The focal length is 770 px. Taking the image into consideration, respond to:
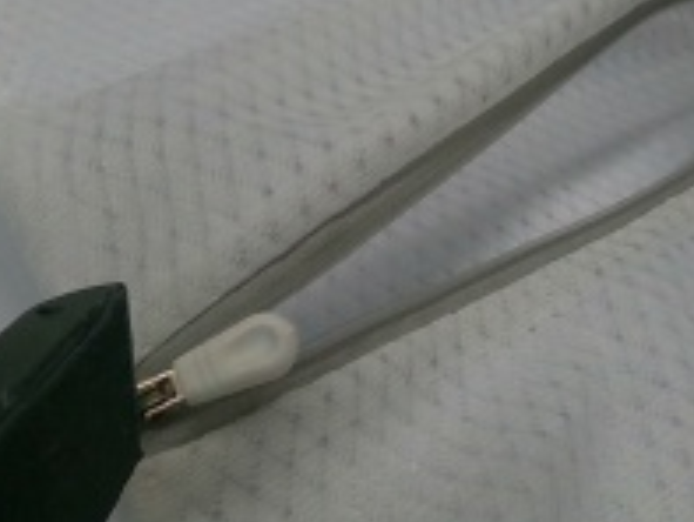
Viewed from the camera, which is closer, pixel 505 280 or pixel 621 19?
pixel 505 280

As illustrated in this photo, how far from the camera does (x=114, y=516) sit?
127 mm

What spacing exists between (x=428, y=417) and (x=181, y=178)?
69 millimetres

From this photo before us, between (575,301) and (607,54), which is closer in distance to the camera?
(575,301)

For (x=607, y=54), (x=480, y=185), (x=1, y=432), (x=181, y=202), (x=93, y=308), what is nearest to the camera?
(x=1, y=432)

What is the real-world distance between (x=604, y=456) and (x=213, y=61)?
0.14 m

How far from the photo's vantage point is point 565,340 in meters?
0.15

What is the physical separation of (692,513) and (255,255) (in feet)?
0.30

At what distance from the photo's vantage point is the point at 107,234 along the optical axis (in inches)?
5.91

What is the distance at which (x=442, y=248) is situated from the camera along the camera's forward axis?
0.549 feet

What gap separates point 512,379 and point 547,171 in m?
0.06

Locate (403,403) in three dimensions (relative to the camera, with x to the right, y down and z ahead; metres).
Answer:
(0.011, 0.027, 0.143)

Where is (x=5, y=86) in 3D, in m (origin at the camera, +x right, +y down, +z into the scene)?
(-0.088, -0.045, 0.198)

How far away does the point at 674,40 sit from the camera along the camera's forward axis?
222 millimetres

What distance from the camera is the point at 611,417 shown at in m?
0.14

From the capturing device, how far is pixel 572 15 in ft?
0.59

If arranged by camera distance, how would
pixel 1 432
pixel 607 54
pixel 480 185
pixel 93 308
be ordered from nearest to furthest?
pixel 1 432, pixel 93 308, pixel 480 185, pixel 607 54

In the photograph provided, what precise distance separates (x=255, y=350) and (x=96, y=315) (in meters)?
0.05

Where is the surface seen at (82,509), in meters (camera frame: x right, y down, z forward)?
(-0.028, 0.027, 0.082)

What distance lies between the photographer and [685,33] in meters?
0.22

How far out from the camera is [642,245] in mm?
172

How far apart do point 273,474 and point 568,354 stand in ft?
0.21

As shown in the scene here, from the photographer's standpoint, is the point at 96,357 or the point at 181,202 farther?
the point at 181,202
